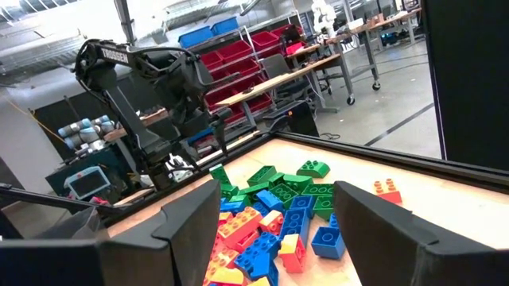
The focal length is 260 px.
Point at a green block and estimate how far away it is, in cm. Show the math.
Location: (315, 169)
Edge pixels: (301, 166), (328, 171)
Span in the image = sqrt((328 - 301)**2 + (171 - 166)**2) = 27 px
Physical span ~ 5.4 cm
Depth = focal length * physical span / span in the image = 260 * 5.4 / 27 = 52.0 cm
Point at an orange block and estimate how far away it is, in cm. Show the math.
Location: (234, 230)
Edge pixels: (223, 240), (257, 211)
Span in the image = sqrt((257 - 223)**2 + (240 - 211)**2) = 45 px
Physical span ~ 6.3 cm
Depth = focal length * physical span / span in the image = 260 * 6.3 / 45 = 36.4 cm
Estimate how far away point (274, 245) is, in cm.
33.5
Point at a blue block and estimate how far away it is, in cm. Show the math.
Location: (328, 243)
Edge pixels: (326, 258), (330, 227)
Span in the image = sqrt((330 - 326)**2 + (258 - 227)**2) = 31 px
Physical span ~ 3.7 cm
Depth = focal length * physical span / span in the image = 260 * 3.7 / 31 = 31.0 cm
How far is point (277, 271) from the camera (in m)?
0.323
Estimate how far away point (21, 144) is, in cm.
430.3
